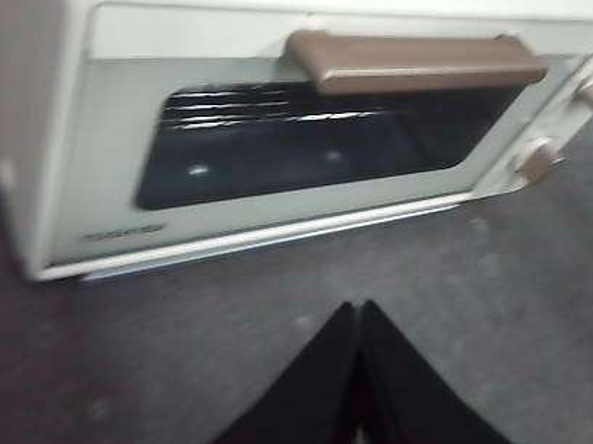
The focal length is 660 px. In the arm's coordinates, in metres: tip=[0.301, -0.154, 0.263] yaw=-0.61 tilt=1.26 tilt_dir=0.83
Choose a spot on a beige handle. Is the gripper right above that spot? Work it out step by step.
Beige handle: at (341, 63)
Going straight down, the gripper lands: below the image
Gap right in the image ≈ 0.005 m
Gap up in the image ≈ 0.145 m
Image right, in the arm's axes = (cos(yaw), sin(yaw)) = (cos(-0.61), sin(-0.61)) = (0.820, -0.573)
Image up, in the arm's axes = (-sin(yaw), cos(yaw)) = (0.573, 0.820)
Move = gap right × image right + gap up × image up = 0.005 × (0.820, -0.573) + 0.145 × (0.573, 0.820) = (0.087, 0.116) m
Goal = tip + move = (0.301, -0.154) + (0.087, 0.116) = (0.388, -0.038) m
Length of the move = √(0.087² + 0.116²) = 0.145 m
Lined up (within 0.02 m)? 0.145 ≥ 0.02, so no
